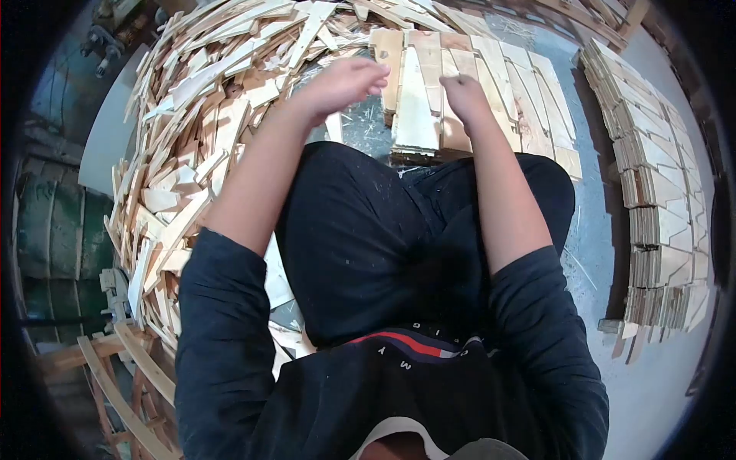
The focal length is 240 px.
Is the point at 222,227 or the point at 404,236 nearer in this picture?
the point at 222,227

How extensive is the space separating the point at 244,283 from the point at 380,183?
20.9 centimetres

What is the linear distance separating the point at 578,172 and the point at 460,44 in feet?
1.617

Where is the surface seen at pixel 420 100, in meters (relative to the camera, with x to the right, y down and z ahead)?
(0.118, -0.309, 0.488)

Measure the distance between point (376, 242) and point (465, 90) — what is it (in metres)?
0.258

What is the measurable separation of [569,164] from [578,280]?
13.15 inches

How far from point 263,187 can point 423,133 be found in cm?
38.7

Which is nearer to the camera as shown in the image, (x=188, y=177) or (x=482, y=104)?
(x=482, y=104)

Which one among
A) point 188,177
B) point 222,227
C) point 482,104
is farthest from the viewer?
point 188,177

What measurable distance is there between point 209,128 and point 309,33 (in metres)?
0.470

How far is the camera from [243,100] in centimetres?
56.2

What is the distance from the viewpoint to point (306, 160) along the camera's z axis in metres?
0.266

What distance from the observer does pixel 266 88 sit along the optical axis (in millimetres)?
589

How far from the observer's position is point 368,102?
2.105ft

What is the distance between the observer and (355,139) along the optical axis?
2.077 feet

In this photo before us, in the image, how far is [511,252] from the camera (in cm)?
23.9

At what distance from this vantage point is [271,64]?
2.018 ft

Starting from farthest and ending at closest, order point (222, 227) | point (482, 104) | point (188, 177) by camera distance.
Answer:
1. point (188, 177)
2. point (482, 104)
3. point (222, 227)

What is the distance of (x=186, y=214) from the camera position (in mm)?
404

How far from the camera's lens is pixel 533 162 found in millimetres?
276

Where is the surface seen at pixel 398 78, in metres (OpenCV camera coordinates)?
(0.071, -0.392, 0.508)

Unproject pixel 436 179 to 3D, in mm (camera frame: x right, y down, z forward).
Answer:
(121, -96, 417)
